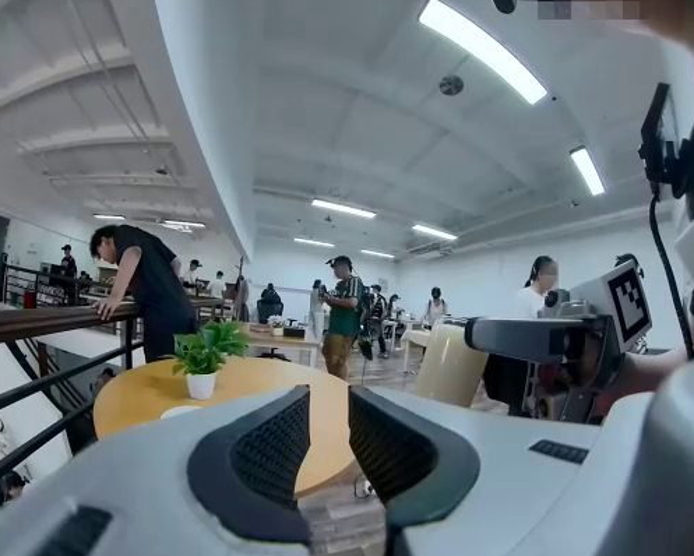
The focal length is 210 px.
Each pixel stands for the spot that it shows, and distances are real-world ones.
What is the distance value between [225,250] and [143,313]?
16.315 feet

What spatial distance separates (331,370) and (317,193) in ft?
12.195

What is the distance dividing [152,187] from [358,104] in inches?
183.32

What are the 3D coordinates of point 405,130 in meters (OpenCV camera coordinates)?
(0.899, -2.184, 2.762)

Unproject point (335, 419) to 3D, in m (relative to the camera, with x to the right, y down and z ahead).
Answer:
(-0.029, 0.450, 0.591)

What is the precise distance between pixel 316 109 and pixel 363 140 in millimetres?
888

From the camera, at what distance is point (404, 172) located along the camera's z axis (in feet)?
12.128

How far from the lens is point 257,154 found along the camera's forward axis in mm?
3242

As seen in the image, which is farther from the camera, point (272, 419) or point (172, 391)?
point (172, 391)

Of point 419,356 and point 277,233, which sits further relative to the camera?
point 277,233

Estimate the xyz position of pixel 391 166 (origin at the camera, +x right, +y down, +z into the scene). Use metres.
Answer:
(0.830, -2.014, 3.589)

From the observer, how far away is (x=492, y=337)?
0.434 feet

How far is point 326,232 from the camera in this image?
6161mm

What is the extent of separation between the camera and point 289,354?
3.532m

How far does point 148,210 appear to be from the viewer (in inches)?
164.37

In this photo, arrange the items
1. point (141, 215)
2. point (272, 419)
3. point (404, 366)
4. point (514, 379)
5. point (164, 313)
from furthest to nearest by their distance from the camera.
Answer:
point (141, 215)
point (404, 366)
point (164, 313)
point (514, 379)
point (272, 419)

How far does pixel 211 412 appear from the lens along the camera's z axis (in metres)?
0.063

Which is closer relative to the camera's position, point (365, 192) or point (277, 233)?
point (365, 192)

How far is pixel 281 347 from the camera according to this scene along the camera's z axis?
1.742 meters

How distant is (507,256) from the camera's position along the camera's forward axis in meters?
4.543

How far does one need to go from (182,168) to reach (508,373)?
5.037m

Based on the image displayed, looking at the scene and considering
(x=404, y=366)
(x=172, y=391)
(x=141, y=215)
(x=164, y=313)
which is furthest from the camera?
(x=141, y=215)

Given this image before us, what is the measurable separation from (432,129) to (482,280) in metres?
3.870
